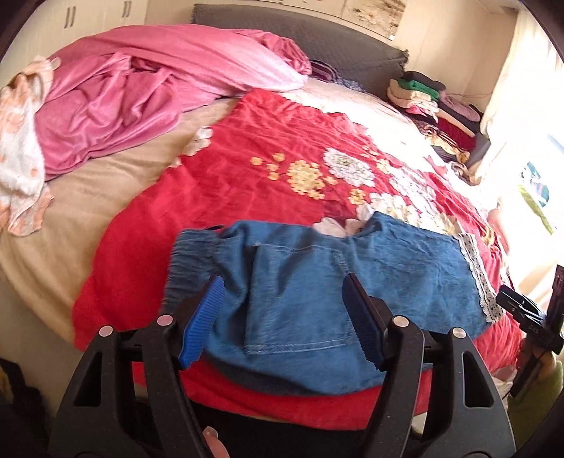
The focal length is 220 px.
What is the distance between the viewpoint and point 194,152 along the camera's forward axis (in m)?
0.312

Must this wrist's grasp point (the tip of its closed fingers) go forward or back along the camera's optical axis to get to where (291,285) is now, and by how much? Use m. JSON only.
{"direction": "forward", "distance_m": 0.048}

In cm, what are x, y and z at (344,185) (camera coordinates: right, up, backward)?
(11.0, 6.8, -36.3)

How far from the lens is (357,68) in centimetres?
154.7

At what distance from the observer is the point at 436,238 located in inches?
12.33

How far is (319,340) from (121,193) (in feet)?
1.040

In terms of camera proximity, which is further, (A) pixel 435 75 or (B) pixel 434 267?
(A) pixel 435 75

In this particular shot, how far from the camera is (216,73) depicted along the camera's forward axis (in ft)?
1.621

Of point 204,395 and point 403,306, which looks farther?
point 403,306

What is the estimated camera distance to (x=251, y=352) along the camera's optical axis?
0.442 ft

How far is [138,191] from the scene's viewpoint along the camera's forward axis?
268 millimetres

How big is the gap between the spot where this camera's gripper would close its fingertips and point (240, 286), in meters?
0.042

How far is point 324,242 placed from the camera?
9.07 inches

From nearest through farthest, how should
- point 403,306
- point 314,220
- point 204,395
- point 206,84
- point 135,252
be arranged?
1. point 204,395
2. point 135,252
3. point 403,306
4. point 314,220
5. point 206,84

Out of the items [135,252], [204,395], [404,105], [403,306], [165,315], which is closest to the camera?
[165,315]

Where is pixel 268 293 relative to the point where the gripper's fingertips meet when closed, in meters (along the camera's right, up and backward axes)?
(-0.010, -0.018, -0.032)

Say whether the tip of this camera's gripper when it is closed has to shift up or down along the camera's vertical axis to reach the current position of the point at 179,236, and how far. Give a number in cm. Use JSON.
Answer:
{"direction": "up", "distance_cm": 2.5}

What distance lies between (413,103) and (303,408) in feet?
6.428

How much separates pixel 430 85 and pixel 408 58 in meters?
0.435

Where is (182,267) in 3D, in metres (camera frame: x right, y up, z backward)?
(-0.075, -0.033, -0.152)

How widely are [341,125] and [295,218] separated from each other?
0.453 m

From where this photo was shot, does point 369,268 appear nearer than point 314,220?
Yes

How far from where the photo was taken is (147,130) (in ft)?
1.141

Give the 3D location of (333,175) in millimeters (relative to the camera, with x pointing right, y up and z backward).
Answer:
(94, 89, -377)

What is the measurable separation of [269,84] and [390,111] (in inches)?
40.76

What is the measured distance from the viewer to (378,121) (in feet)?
2.841

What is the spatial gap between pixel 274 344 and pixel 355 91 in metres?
1.860
